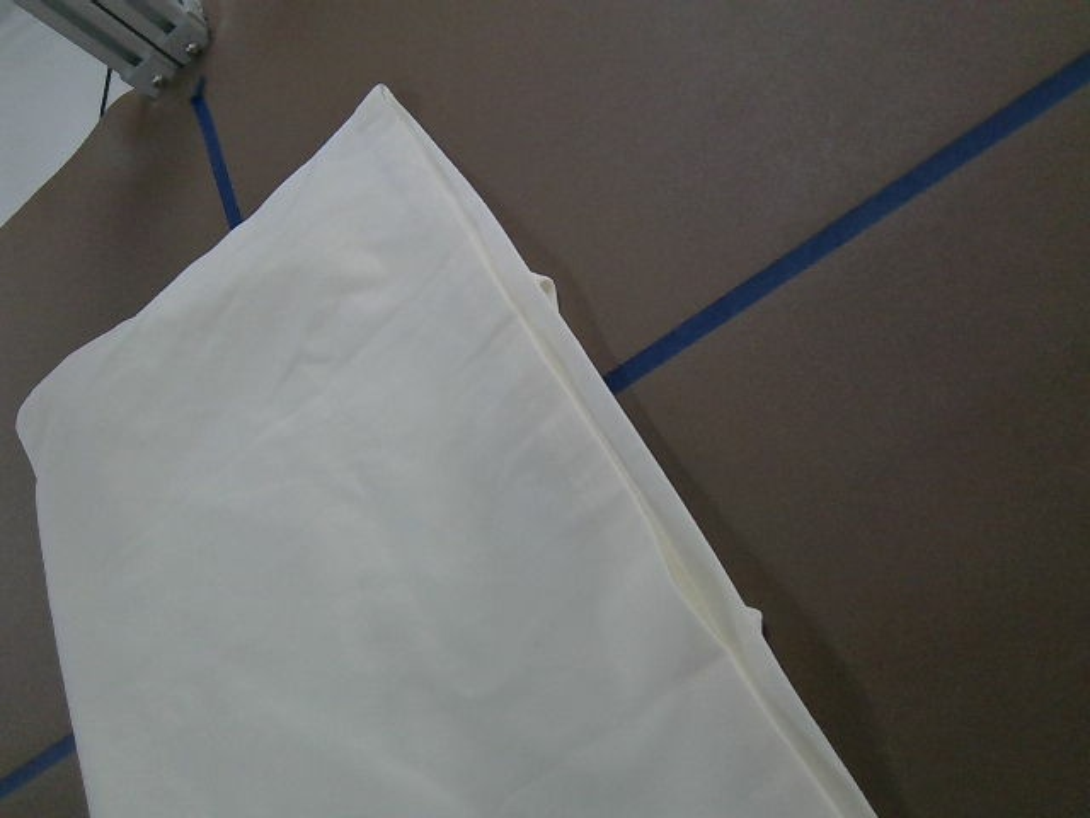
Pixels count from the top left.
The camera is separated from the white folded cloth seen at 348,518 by 365 mm.
